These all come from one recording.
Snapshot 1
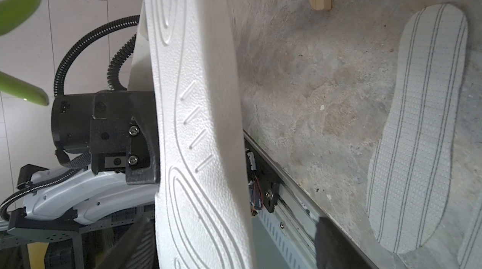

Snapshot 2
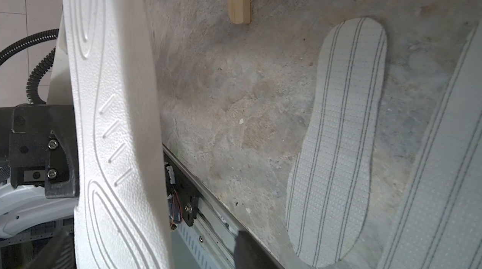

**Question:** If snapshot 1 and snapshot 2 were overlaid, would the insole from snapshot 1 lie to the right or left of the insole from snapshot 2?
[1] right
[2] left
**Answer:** 1

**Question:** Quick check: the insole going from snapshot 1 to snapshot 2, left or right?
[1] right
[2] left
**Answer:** 2

